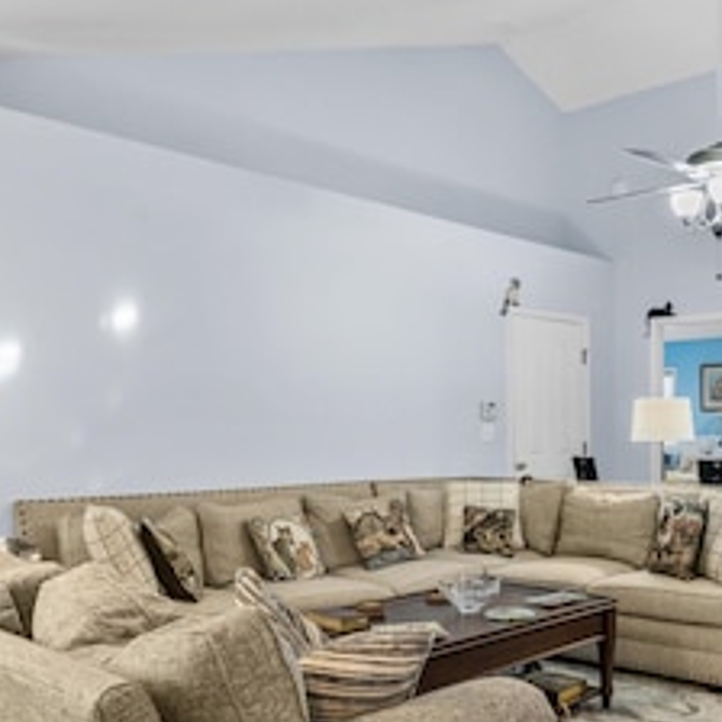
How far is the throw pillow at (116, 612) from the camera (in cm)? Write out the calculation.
Endpoints: (30, 625), (184, 607)
Real span ~ 32.8 cm
Apparent span = sqrt((184 - 30)**2 + (625 - 607)**2) = 155 px
Focal length ~ 920 px
Distance = focal length * real span / apparent span = 920 * 32.8 / 155 = 194.7 cm
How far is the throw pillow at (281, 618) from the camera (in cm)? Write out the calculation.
Endpoints: (235, 572), (315, 649)
Real span ~ 23.6 cm
Apparent span = sqrt((315 - 235)**2 + (649 - 572)**2) = 111 px
Distance = focal length * real span / apparent span = 920 * 23.6 / 111 = 195.6 cm
